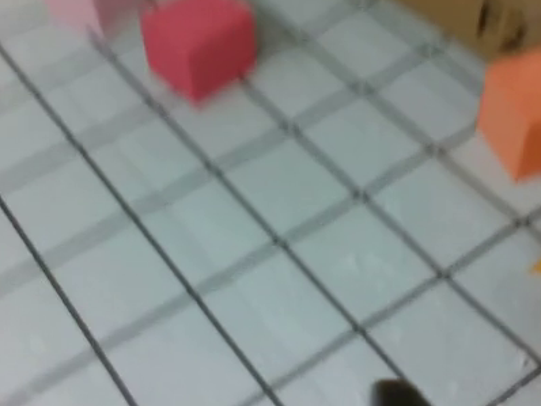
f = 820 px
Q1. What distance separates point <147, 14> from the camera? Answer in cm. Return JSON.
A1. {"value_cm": 33.6}

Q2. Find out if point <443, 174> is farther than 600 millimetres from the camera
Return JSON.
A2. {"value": false}

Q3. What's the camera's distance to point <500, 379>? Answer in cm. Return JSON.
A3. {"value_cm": 27.2}

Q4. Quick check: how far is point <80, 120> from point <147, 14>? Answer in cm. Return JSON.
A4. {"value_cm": 5.4}

